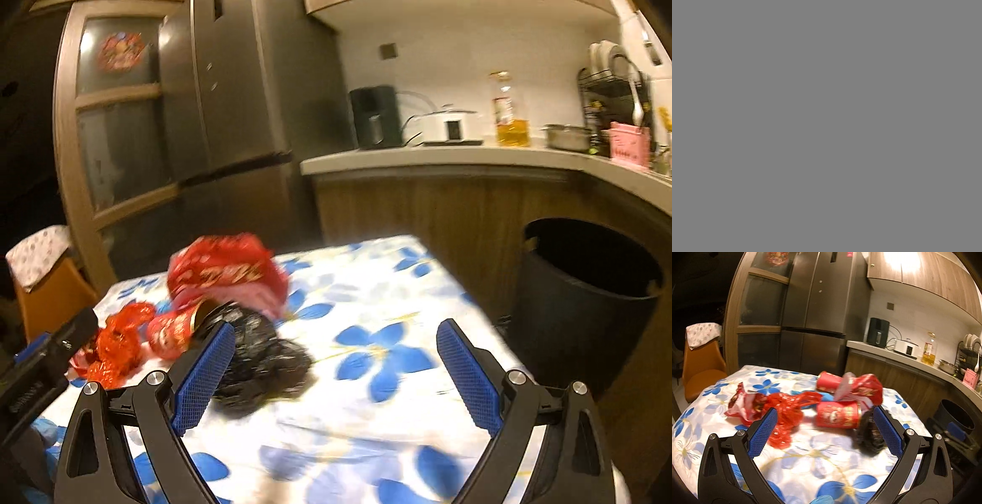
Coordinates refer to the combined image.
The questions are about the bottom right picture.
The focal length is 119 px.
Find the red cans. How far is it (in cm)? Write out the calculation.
Location: (838, 415)
Edge pixels: (816, 415), (861, 415)
Span in the image = 861 − 816 = 45 px
Physical span ≈ 8.5 cm
Distance from the camera = focal length × physical span ÷ span in the image = 119 × 8.5 ÷ 45 = 22.5 cm
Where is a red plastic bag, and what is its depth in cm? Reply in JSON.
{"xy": [786, 415], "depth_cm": 18.5}
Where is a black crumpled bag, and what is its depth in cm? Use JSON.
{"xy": [870, 432], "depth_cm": 17.8}
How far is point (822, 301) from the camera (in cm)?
81.4
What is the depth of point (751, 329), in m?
0.878
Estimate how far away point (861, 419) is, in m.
0.201
